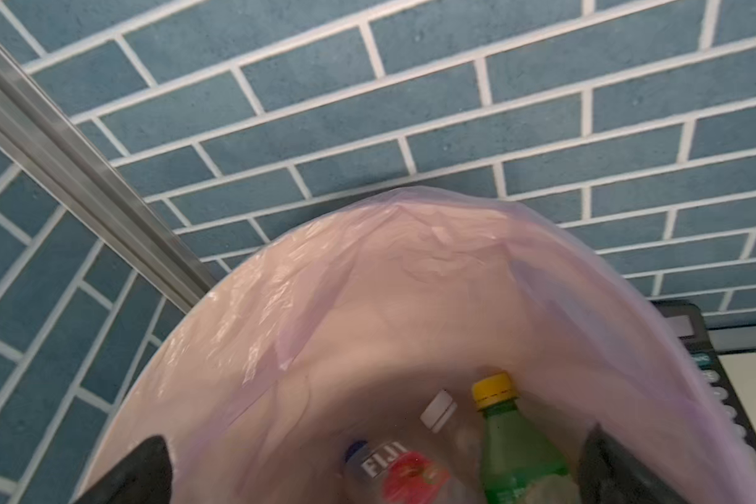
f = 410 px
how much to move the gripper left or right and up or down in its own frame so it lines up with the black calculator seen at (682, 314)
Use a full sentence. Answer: To center the black calculator seen at (682, 314) on the tool axis, the gripper moves 30.4 centimetres right and 17.5 centimetres down.
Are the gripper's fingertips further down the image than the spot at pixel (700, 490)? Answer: No.
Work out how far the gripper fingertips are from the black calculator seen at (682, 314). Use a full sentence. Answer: From the end effector fingertips to the black calculator seen at (682, 314) it is 43.2 centimetres.
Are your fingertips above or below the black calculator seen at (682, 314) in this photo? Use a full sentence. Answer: In the photo, the fingertips are below the black calculator seen at (682, 314).
